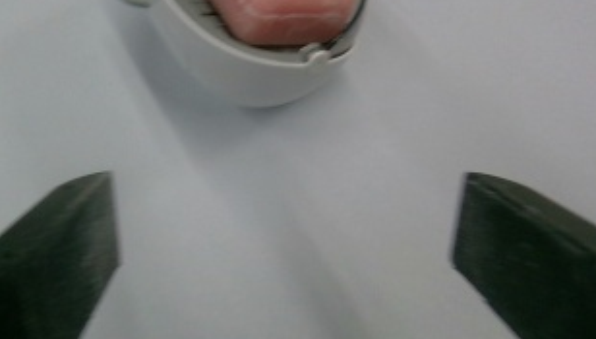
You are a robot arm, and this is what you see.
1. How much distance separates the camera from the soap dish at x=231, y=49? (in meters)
0.154 m.
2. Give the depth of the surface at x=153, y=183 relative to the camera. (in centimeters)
18.5 cm.
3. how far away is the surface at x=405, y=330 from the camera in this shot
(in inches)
6.4 in.
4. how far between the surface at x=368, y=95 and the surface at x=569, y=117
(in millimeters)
91 mm.
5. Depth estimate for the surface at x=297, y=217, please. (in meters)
0.180 m.
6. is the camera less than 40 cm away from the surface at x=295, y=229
Yes.
